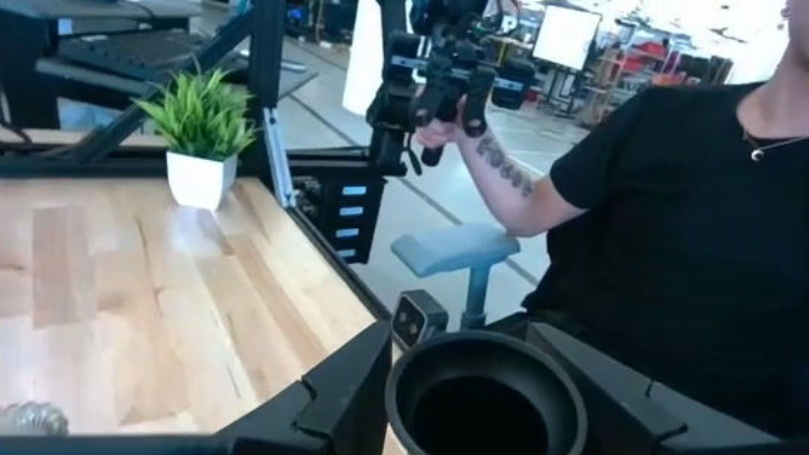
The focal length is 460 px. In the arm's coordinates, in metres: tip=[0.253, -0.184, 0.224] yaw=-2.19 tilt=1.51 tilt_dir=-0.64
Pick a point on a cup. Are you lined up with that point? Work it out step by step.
Cup: pixel (484, 417)
Where the gripper would land, going straight down: below the picture
Error right in the picture ≈ 0.006 m
Error up in the picture ≈ -0.017 m, ignoring height (the point only appears above the landing spot because of the viewpoint)
Picture right, in the arm's axes = (cos(yaw), sin(yaw)) = (cos(-2.19), sin(-2.19)) = (-0.580, -0.814)
Picture up, in the arm's axes = (-sin(yaw), cos(yaw)) = (0.814, -0.580)
Move = error right × picture right + error up × picture up = 0.006 × (-0.580, -0.814) + (-0.017) × (0.814, -0.580) = (-0.017, 0.005) m
Goal = tip + move = (0.253, -0.184) + (-0.017, 0.005) = (0.236, -0.179) m
Distance to move = √((-0.017)² + 0.005²) = 0.018 m
Lined up (within 0.02 m)? 0.018 < 0.02, so yes
